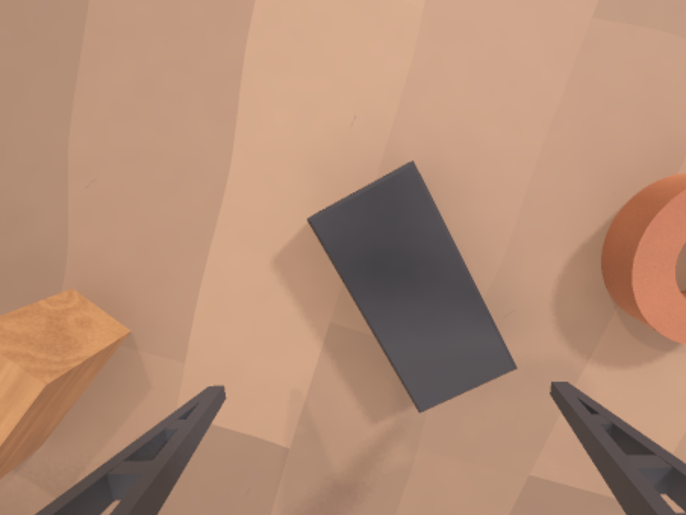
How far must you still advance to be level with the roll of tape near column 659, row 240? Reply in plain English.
Projected onto the approach axis, the distance from the fingertips to the roll of tape comes to 0.029 meters.
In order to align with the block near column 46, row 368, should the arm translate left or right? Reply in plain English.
The block near column 46, row 368 is positioned to the gripper's left.
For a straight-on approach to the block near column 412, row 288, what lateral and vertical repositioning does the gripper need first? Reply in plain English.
The lateral and vertical move bringing the gripper in line with the block near column 412, row 288 is 0.009 meters right and 0.021 meters up.
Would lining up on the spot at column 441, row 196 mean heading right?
yes
